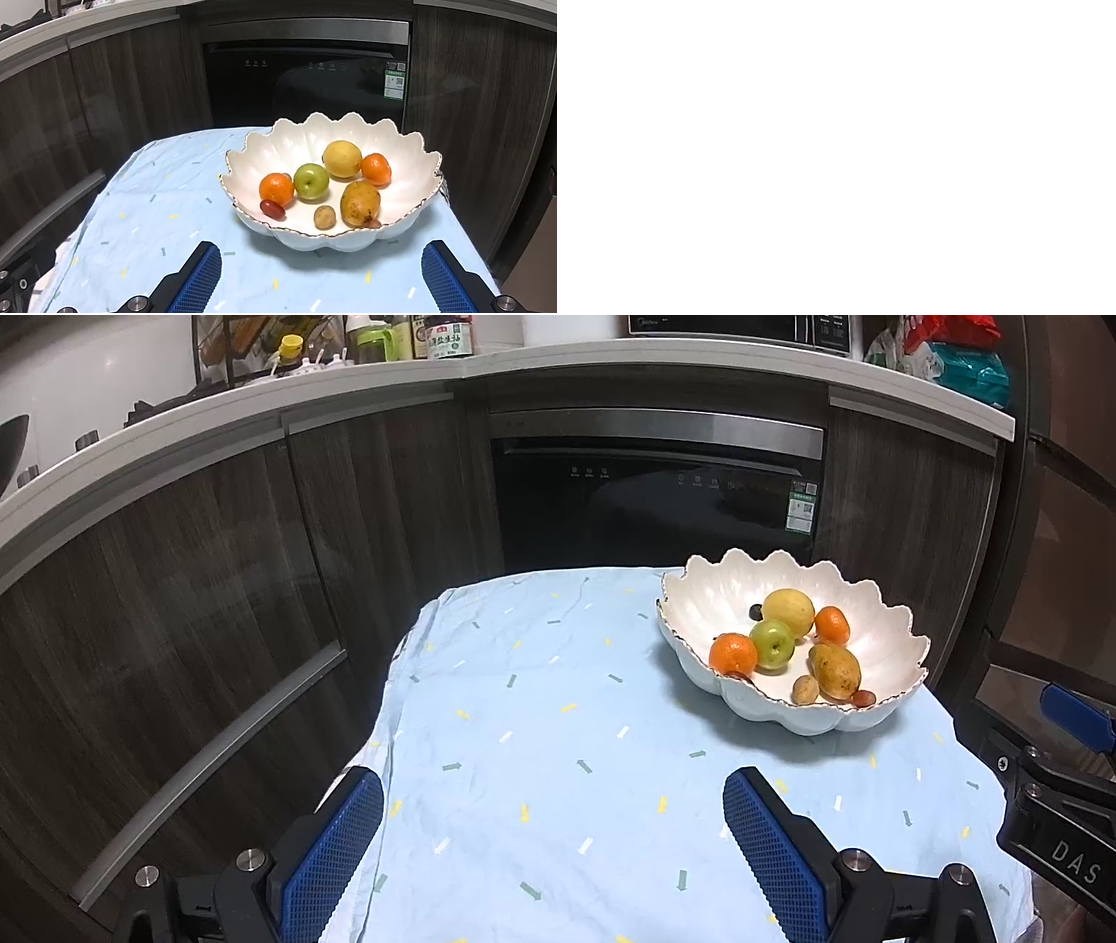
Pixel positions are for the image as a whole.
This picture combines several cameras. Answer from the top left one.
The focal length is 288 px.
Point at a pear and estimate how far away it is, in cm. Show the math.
Position in the image: (360, 203)
Edge pixels: (339, 204), (379, 204)
Apparent size = 379 - 339 = 40 px
True size: about 4.8 cm
Distance = focal length * true size / apparent size = 288 * 4.8 / 40 = 34.6 cm
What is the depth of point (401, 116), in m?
0.62
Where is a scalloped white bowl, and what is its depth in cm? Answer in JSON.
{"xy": [415, 189], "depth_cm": 36.7}
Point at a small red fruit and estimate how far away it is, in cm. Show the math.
Position in the image: (271, 208)
Edge pixels: (260, 202), (284, 217)
Apparent size = sqrt((284 - 260)^2 + (217 - 202)^2) = 28 px
True size: about 3.5 cm
Distance = focal length * true size / apparent size = 288 * 3.5 / 28 = 36.0 cm
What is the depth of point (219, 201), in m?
0.40
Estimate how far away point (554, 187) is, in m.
0.44
